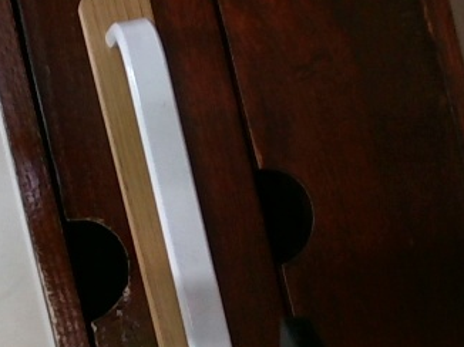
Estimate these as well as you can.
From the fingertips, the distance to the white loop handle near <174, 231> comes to 4 centimeters.
